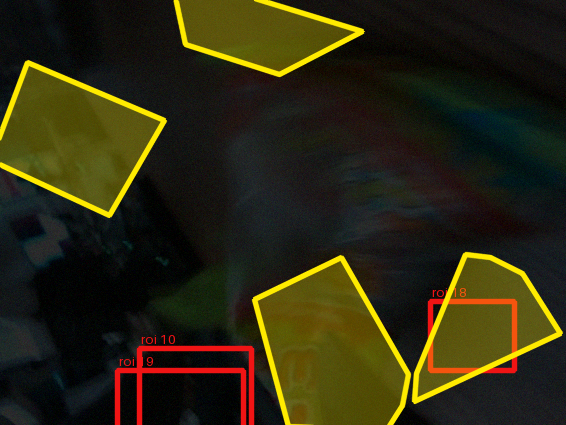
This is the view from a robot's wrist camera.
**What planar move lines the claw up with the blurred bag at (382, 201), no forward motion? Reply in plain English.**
You point straight at the blurred bag at (382, 201) after moving 3.6 cm to the right and 3.1 cm up.

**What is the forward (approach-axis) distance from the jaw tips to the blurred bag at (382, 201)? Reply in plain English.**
The blurred bag at (382, 201) lies ahead of the gripper tips, along the gripper axis, by 2.3 cm.

